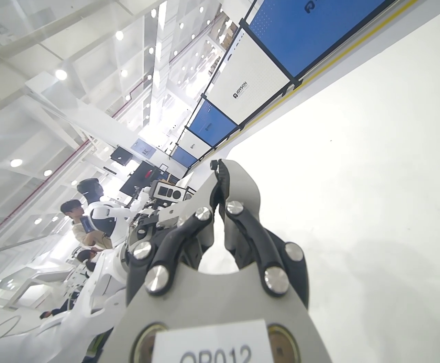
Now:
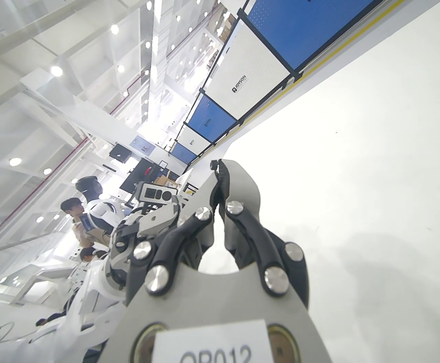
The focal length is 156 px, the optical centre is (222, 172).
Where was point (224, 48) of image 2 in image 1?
[226, 55]
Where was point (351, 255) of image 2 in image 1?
[350, 257]
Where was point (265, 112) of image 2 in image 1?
[266, 118]
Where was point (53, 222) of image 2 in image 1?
[51, 224]
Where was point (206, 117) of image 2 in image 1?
[207, 122]
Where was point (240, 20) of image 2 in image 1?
[241, 29]
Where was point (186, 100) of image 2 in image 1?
[187, 104]
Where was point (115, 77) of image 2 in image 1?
[118, 81]
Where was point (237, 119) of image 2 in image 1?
[238, 124]
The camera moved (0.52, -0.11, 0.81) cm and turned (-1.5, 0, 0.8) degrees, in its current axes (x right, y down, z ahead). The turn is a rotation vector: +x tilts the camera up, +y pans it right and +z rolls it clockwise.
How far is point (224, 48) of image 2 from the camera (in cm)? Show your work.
In image 1: (226, 55)
Lens distortion: small
Corrected for the turn = (226, 55) rotated by (1.5, 0, -0.8) degrees = (224, 48)
Parallax in x = 224 - 224 = 0 px, too small to triangulate
Depth by eye ≈ 226.8 cm
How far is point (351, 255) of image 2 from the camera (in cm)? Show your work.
In image 1: (350, 257)
Lens distortion: small
Corrected for the turn = (350, 257) rotated by (1.5, 0, -0.8) degrees = (349, 250)
Parallax in y = 250 - 255 = -5 px, too small to triangulate
Depth by eye ≈ 17.1 cm
